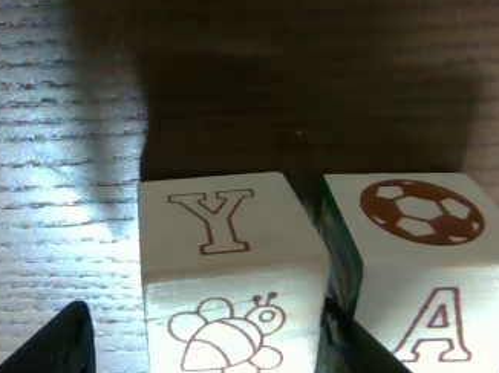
From the end effector's own viewpoint, up or down to point at the block at (x=233, y=251)?
[a] down
[b] up
Answer:
b
What's the move from fingertips to the bee at (x=222, y=338), per gripper axis (mm)?
Answer:
Right by 5 mm, up by 8 mm, back by 7 mm.
